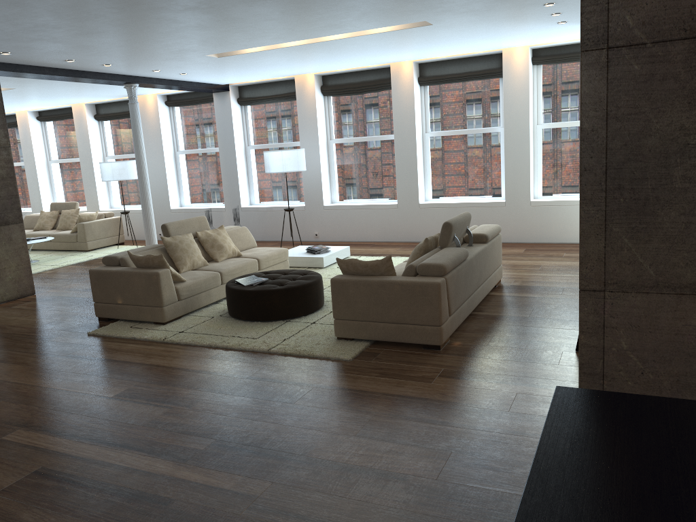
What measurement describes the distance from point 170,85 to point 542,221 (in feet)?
21.1

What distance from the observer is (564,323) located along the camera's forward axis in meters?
5.48

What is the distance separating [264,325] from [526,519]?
16.2 ft

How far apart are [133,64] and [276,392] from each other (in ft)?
19.1

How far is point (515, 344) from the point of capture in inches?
198

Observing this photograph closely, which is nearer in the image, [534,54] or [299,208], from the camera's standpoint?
[534,54]

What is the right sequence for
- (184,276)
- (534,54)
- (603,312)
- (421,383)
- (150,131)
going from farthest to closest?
(150,131), (534,54), (184,276), (421,383), (603,312)

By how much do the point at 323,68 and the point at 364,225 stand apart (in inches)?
109

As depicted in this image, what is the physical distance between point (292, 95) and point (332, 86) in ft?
2.71

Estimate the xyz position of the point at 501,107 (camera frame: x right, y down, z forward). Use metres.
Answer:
(2.49, -2.49, 9.76)

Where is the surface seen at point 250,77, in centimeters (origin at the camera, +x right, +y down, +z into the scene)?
(-170, -319, 1050)

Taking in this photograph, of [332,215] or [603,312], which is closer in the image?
[603,312]

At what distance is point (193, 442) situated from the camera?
369 cm

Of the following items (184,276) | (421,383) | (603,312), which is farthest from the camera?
(184,276)

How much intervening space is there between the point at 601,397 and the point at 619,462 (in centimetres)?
38

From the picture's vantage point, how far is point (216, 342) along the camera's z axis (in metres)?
5.55

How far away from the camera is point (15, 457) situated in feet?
12.0

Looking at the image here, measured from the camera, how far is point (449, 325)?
5153mm

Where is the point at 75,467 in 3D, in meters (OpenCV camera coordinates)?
(-1.57, 1.19, 3.48)

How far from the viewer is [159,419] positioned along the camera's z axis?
4.04 meters

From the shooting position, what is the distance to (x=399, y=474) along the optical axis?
10.4 feet

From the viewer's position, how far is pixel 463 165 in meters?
10.2

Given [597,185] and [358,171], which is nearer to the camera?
[597,185]
